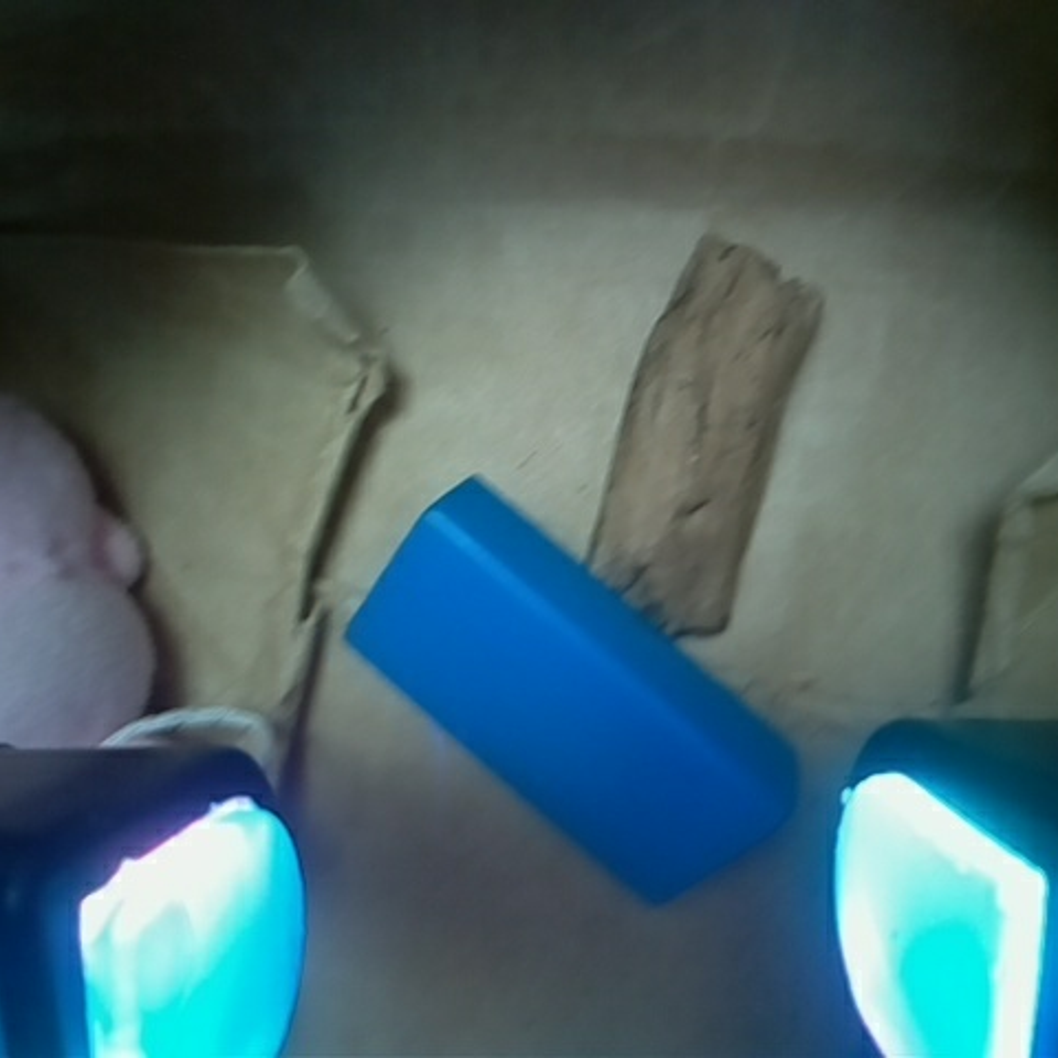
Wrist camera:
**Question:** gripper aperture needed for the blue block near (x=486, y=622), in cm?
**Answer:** 2.9 centimetres

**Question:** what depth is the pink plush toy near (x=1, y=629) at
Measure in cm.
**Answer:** 9.6 centimetres

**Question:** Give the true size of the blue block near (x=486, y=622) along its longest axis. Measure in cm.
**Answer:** 6.0 centimetres

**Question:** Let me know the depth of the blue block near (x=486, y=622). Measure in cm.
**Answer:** 9.5 centimetres

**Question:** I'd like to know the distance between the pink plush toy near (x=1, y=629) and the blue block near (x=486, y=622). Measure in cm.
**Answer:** 6.7 centimetres

